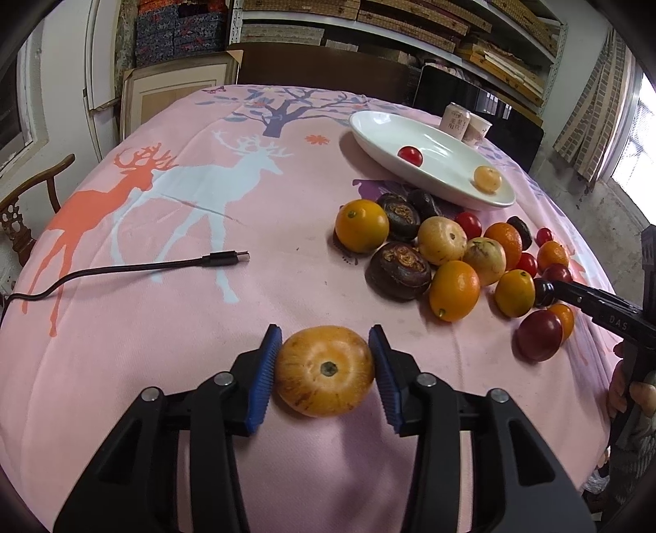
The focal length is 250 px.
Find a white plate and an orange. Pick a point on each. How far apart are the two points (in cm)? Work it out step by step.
White plate: pixel (445, 173), depth ≈ 30.7 cm
Orange: pixel (361, 222), depth ≈ 15.8 cm
Difference in the image plane ≈ 18.1 cm
Depth difference = 30.7 - 15.8 = 14.9 cm
Straight-line distance = √(difference in the image plane² + depth difference²) = √(18.1² + 14.9²) = 23.4 cm
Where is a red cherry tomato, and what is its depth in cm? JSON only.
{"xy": [411, 154], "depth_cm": 25.5}
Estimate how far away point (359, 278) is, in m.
0.166
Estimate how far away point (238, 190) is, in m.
0.200
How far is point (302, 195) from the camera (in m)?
0.215
